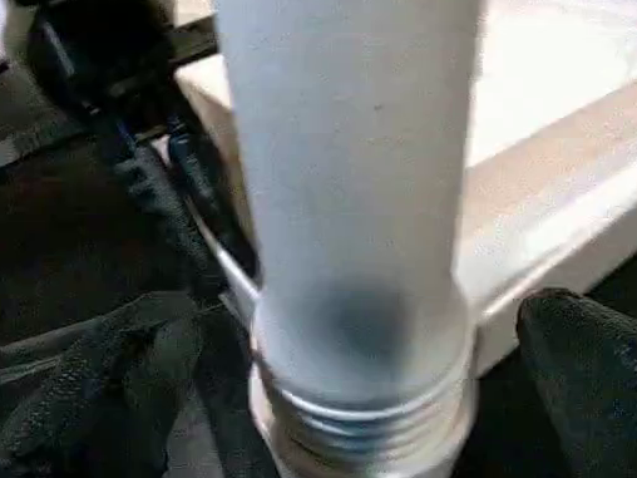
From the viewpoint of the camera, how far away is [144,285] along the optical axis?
8.32 inches

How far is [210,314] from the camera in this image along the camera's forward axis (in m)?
0.199

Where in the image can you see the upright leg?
(347, 157)

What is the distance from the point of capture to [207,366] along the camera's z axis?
0.180m

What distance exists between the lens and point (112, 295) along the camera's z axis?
0.208 m
